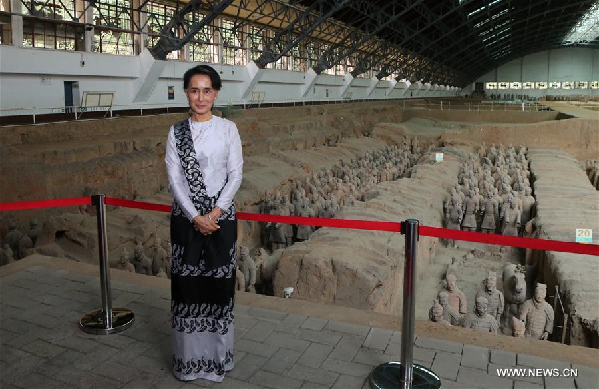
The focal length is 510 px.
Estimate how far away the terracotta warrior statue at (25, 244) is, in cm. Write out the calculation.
Endpoints: (25, 233), (22, 258)
Actual span ≈ 34.8 cm
Span in the image = √((25 - 22)² + (258 - 233)²) = 25 px
Distance from the camera = focal length × actual span / span in the image = 510 × 34.8 / 25 = 709.9 cm
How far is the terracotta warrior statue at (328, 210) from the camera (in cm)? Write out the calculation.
Endpoints: (327, 200), (327, 218)
Actual span ≈ 35.6 cm
Span in the image = 218 - 200 = 18 px
Distance from the camera = focal length × actual span / span in the image = 510 × 35.6 / 18 = 1008.7 cm
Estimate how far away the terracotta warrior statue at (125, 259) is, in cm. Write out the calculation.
Endpoints: (125, 249), (125, 270)
Actual span ≈ 27.4 cm
Span in the image = 270 - 249 = 21 px
Distance from the camera = focal length × actual span / span in the image = 510 × 27.4 / 21 = 665.4 cm
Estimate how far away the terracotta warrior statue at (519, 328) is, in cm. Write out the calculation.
Endpoints: (516, 317), (516, 337)
Actual span ≈ 21.8 cm
Span in the image = 337 - 317 = 20 px
Distance from the camera = focal length × actual span / span in the image = 510 × 21.8 / 20 = 555.9 cm
